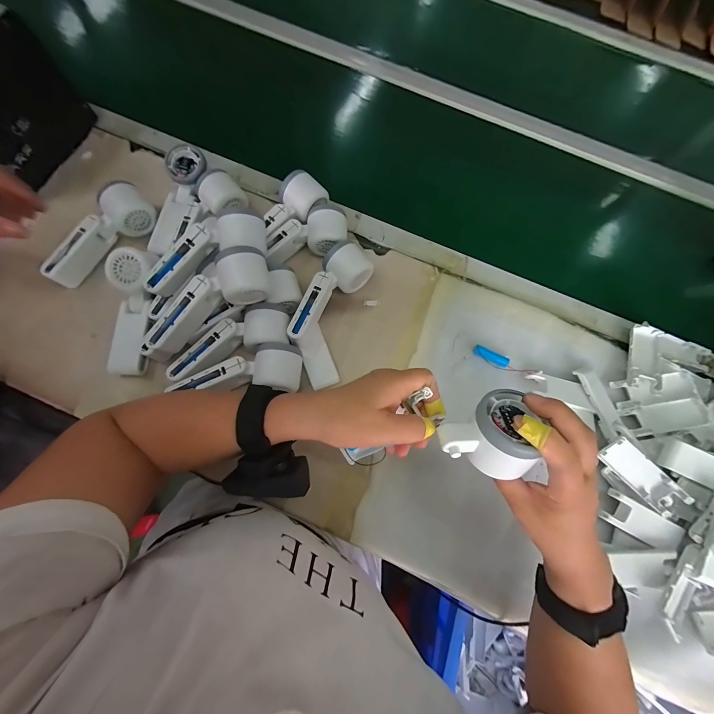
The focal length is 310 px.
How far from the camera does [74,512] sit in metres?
0.194

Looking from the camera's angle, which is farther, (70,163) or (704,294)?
(704,294)

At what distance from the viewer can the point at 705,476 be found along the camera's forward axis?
37.7 cm

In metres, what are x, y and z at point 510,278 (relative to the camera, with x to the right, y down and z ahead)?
(0.239, -0.121, 0.481)

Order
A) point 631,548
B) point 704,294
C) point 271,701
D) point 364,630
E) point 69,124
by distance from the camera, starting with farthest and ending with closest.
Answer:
1. point 704,294
2. point 69,124
3. point 631,548
4. point 364,630
5. point 271,701

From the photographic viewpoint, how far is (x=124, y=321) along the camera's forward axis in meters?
0.401

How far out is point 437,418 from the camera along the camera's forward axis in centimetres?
27.2

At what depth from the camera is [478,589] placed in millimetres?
370

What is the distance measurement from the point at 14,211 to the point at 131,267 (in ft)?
0.586

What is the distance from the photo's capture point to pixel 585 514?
9.32 inches

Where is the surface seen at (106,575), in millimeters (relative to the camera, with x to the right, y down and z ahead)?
(-154, 135, 191)

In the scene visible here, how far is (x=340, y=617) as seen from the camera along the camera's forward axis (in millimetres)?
235

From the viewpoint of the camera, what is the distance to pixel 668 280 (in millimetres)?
560

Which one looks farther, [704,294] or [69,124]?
[704,294]

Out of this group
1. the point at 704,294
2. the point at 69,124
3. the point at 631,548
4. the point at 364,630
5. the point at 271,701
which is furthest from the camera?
the point at 704,294

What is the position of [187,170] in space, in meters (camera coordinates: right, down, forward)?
(-0.245, -0.269, 0.447)

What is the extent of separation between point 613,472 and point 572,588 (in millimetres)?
212

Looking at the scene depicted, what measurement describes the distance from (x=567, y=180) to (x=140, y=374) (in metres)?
0.751

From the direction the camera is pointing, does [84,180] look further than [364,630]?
Yes

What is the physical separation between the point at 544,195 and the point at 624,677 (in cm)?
65.7

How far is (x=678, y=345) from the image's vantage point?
46.3cm

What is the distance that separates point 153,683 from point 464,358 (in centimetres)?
42.4

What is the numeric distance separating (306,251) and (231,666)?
1.506 ft
